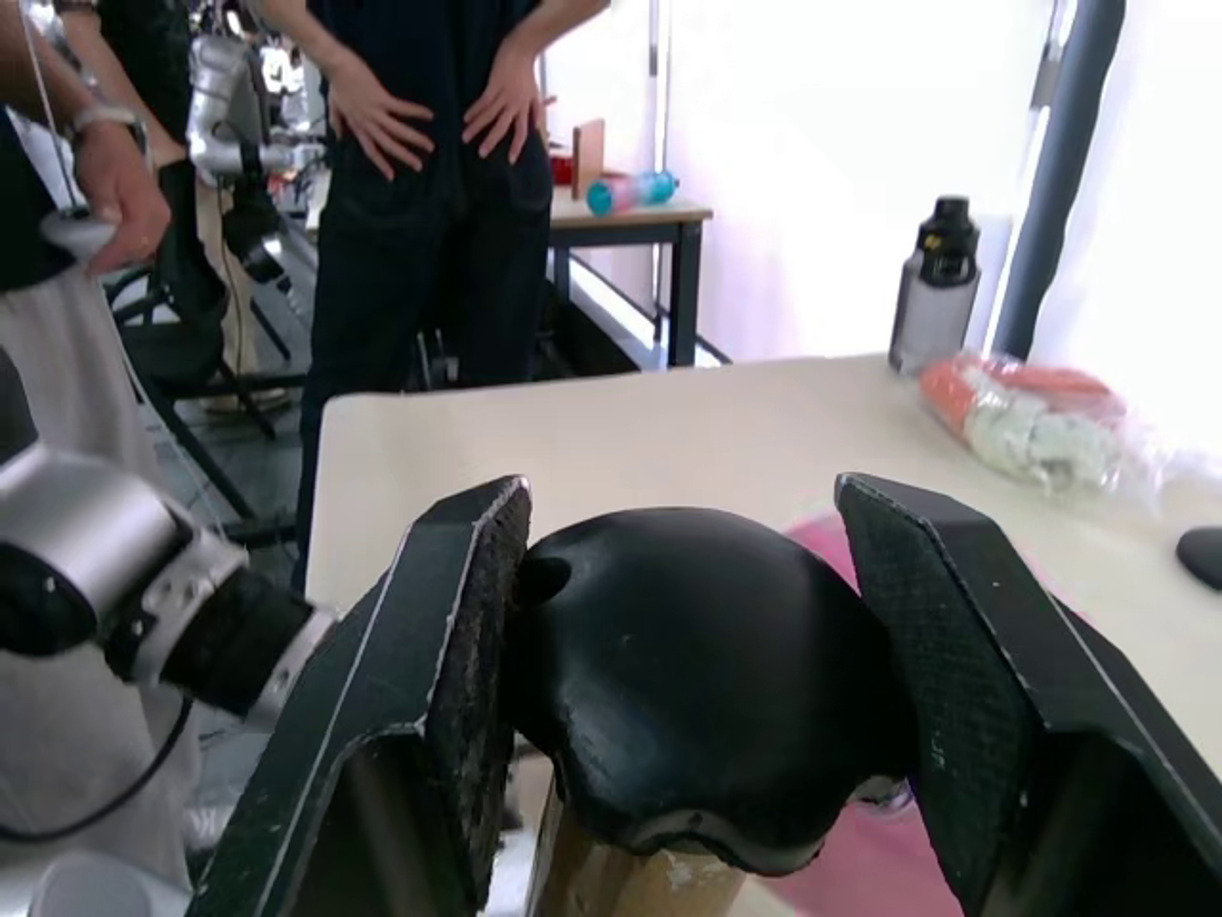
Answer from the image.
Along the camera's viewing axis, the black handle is 6.9 centimeters out.
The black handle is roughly 4.1 centimeters across.
